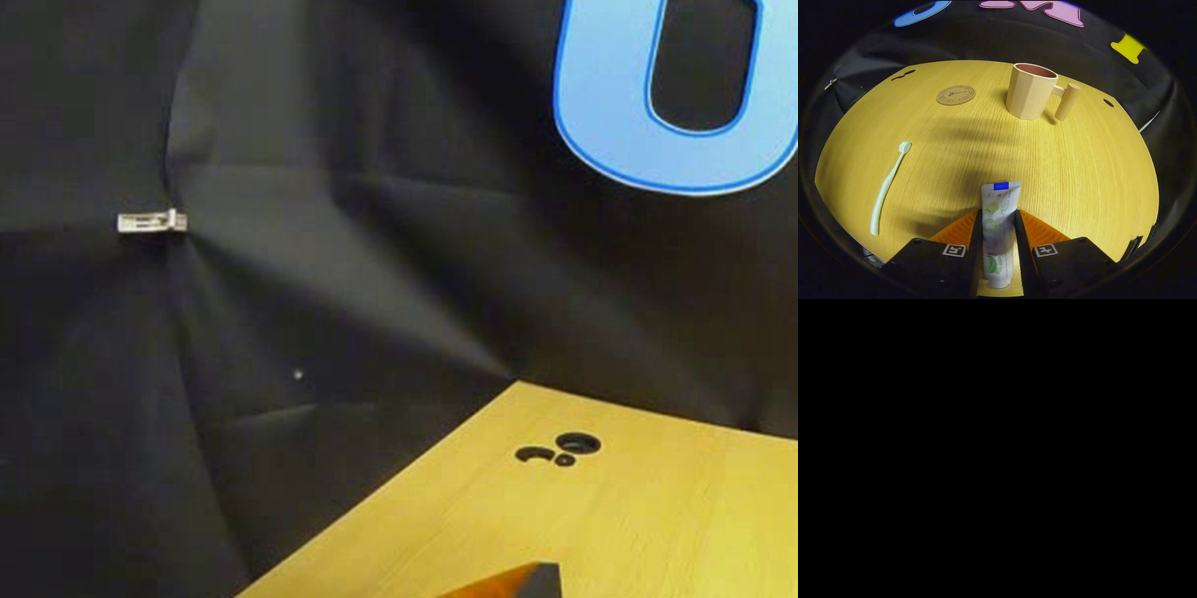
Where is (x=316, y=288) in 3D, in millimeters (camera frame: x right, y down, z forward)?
(-112, -15, 833)

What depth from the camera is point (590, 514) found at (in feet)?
1.884

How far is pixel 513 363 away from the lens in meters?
0.865

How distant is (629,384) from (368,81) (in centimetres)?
56.4

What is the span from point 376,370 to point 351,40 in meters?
0.485

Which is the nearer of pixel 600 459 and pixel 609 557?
pixel 609 557

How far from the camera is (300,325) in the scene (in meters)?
0.845

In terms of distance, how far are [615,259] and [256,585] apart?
56.0 cm

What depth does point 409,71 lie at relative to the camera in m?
0.744

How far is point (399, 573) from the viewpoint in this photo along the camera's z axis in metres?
0.502

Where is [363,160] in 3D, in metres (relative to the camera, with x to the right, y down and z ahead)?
(-0.055, -0.193, 0.798)

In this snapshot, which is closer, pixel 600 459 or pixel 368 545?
pixel 368 545

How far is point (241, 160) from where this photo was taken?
78.6 centimetres

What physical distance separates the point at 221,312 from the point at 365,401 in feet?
0.801

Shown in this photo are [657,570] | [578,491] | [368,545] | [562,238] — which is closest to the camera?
[657,570]

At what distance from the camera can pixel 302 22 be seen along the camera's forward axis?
75.8 centimetres

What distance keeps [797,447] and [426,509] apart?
485mm

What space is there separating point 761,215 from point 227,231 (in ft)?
2.135

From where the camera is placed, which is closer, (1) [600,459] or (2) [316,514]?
(1) [600,459]

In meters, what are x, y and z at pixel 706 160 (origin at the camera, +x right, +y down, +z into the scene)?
(0.314, -0.171, 0.592)

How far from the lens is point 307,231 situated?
820mm

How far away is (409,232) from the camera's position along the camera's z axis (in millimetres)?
810

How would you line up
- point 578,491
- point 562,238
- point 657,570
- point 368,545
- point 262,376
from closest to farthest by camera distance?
point 657,570 → point 368,545 → point 578,491 → point 562,238 → point 262,376
